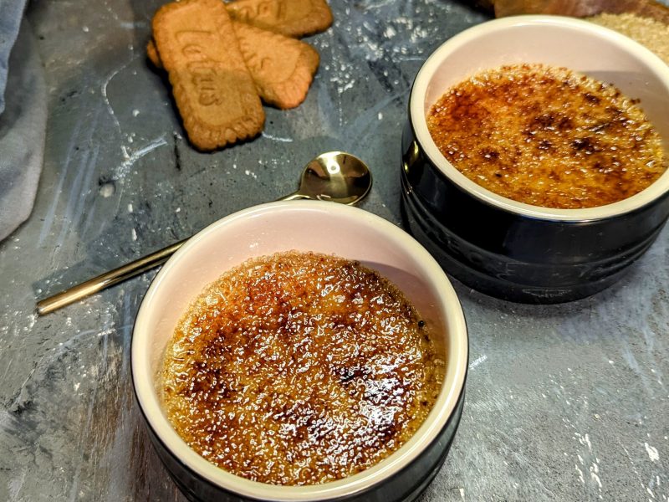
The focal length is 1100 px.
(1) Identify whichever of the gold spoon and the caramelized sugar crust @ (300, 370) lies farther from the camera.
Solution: The gold spoon.
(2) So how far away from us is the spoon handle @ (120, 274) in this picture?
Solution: 369 millimeters.
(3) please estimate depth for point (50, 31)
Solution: 443 millimeters.
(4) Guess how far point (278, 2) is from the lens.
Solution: 437 millimeters.
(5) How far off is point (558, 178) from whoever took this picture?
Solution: 360 millimeters.
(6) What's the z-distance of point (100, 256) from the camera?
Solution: 380 millimeters.
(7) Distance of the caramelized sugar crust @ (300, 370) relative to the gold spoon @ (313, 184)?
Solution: 90 millimeters.
